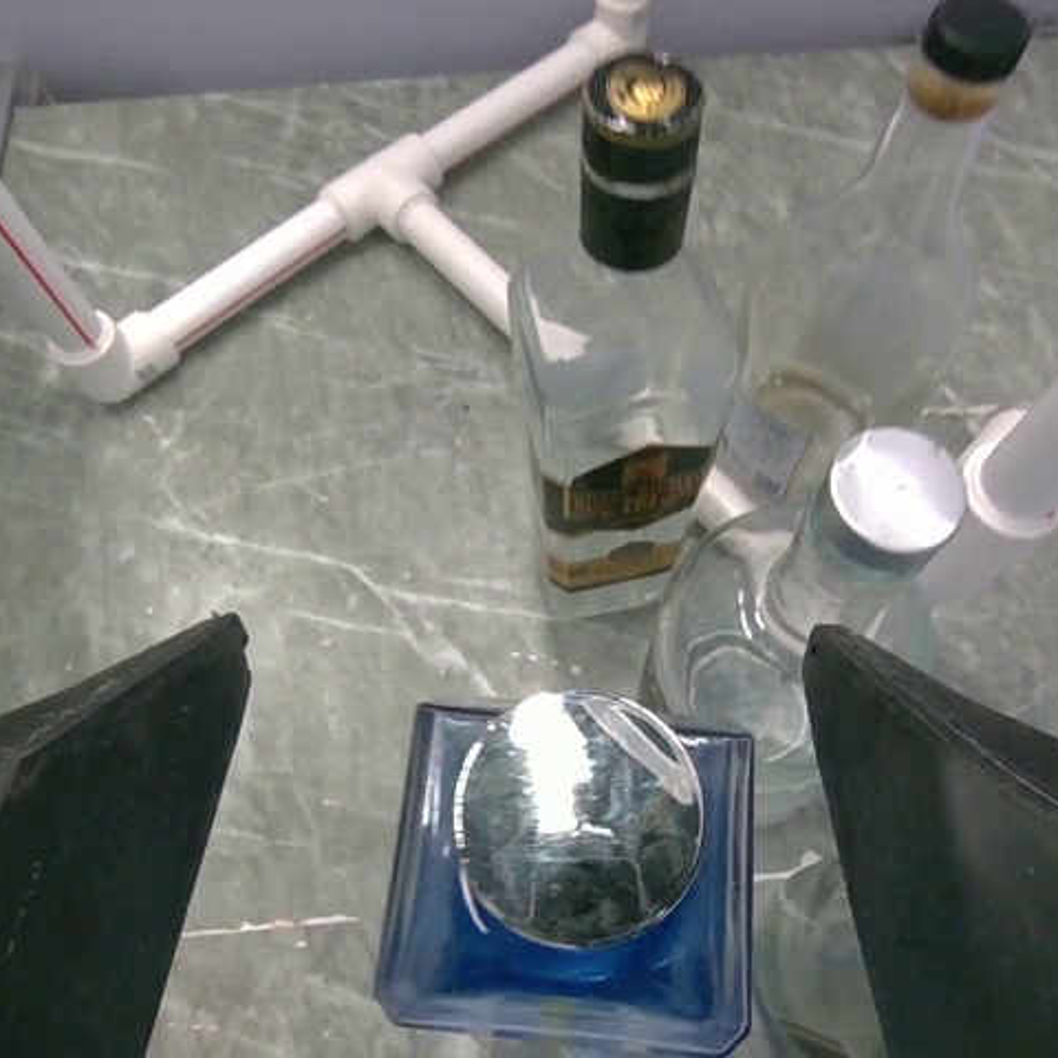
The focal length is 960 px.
To pick up the silver cap near (576, 825), how wide is it across (cm)?
Answer:
3.2 cm
So how far away from us is the silver cap near (576, 825) in this picture (cm)?
Answer:
11.9 cm
